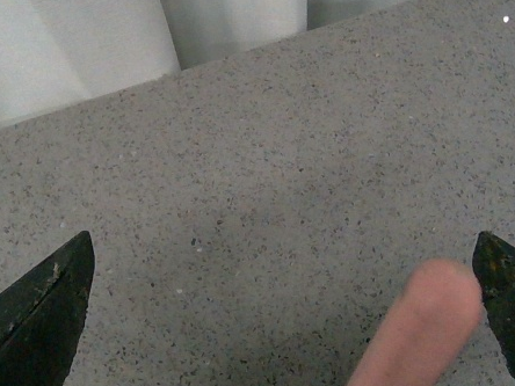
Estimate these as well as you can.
- Is the chopstick further left than the gripper is?
- no
- camera to the chopstick distance pls
Use cm. Roughly is fine.
- 5 cm
